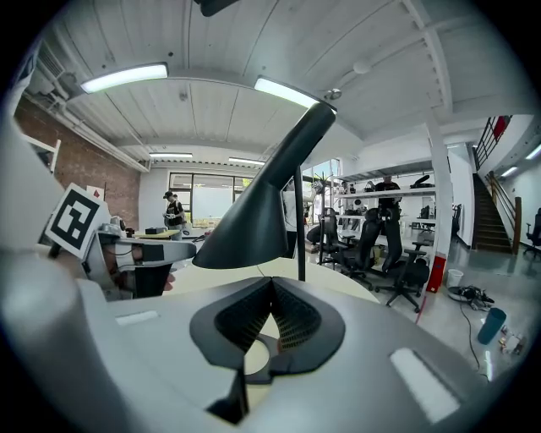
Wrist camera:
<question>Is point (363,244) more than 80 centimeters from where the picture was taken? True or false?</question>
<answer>True</answer>
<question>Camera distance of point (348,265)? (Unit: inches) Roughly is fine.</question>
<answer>Approximately 56 inches</answer>
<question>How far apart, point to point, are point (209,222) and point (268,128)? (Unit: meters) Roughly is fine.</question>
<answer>Approximately 3.15 meters</answer>
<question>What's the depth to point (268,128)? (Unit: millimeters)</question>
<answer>Approximately 2048 millimeters</answer>
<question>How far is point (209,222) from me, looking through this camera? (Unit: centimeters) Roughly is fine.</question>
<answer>Approximately 376 centimeters</answer>
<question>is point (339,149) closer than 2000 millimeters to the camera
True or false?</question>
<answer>False</answer>
